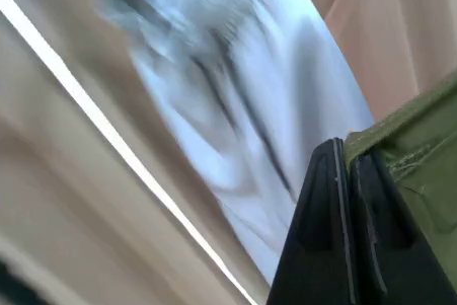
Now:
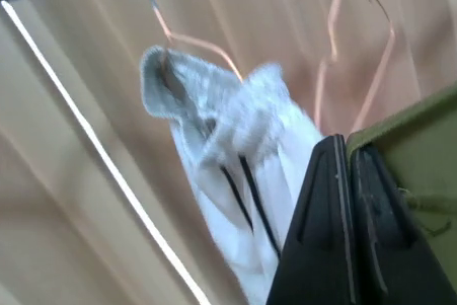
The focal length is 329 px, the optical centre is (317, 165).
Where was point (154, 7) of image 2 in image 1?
out of view
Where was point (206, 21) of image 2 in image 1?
out of view
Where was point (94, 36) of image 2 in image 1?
out of view
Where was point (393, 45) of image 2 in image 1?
out of view
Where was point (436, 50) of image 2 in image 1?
out of view
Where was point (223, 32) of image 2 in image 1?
out of view
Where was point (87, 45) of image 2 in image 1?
out of view
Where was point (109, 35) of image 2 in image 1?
out of view
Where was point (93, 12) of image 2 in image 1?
out of view
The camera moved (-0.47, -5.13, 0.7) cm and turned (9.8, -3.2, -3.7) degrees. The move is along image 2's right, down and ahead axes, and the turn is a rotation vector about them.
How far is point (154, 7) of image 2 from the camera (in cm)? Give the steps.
Match in image 1: out of view, so can't triangulate
Depth ≈ 54.7 cm
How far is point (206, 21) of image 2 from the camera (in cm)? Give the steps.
Match in image 1: out of view, so can't triangulate
Depth ≈ 56.5 cm
